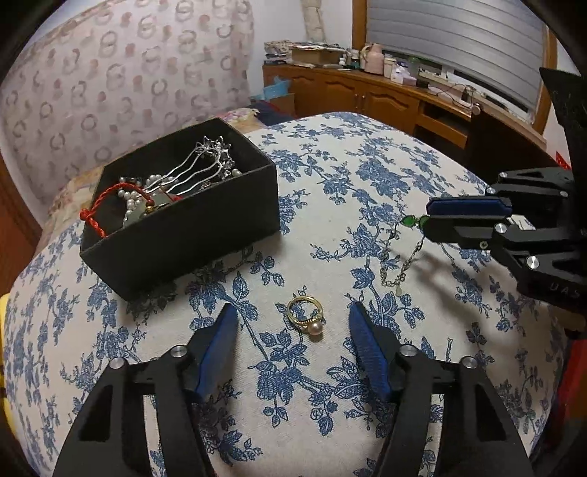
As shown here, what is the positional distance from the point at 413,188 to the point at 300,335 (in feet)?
0.603

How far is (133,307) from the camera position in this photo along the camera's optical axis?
0.415 ft

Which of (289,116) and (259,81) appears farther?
(259,81)

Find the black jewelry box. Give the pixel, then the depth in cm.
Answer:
(183, 235), 11.9 cm

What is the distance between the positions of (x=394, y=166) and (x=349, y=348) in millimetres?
209

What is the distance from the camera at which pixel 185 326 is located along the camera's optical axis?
0.121m

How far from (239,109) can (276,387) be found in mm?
1464

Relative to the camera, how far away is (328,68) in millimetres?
1199

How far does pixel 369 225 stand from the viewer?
17.0cm

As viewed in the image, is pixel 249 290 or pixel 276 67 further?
pixel 276 67

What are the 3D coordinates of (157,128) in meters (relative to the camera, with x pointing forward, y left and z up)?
(1.450, 1.149, 1.021)

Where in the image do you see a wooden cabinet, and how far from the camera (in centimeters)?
[367,99], 110.5 centimeters

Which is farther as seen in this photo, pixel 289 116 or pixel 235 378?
pixel 289 116

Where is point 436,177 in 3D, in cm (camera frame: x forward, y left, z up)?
(22.1, -17.2, 8.6)

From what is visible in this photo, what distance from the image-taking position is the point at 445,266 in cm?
14.4

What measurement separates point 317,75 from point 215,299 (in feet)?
5.642

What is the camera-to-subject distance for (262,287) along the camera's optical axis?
5.43 inches

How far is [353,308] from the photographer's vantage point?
11.5 cm

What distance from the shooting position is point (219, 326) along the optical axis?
0.096 meters

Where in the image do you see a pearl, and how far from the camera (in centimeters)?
(304, 317), 12.6 centimeters

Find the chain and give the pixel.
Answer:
(407,265)
